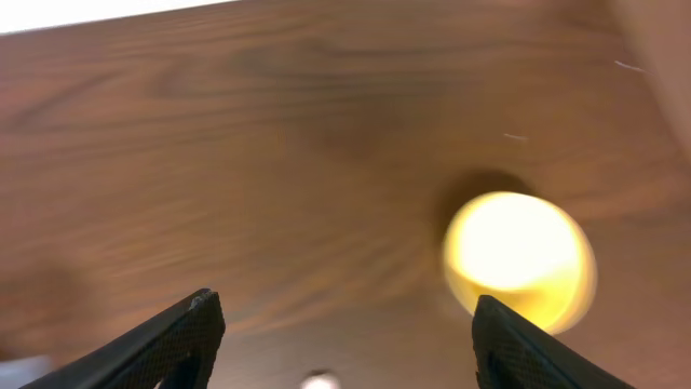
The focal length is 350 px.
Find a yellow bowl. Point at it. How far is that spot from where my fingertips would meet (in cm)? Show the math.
Where the fingertips would meet: at (341, 321), depth ≈ 9.5 cm
Yellow bowl: at (519, 259), depth ≈ 33.9 cm
Forward = object depth − fingertip depth = 33.9 − 9.5 = 24.4 cm
Right of the fingertips ≈ 17.3 cm
Down from the fingertips ≈ 3.0 cm
Straight-line distance = √(forward² + right² + down²) = √(24.4² + 17.3² + 3.0²) = 30.1 cm
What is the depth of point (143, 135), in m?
0.344
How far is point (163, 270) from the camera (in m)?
0.316
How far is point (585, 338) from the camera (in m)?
0.333
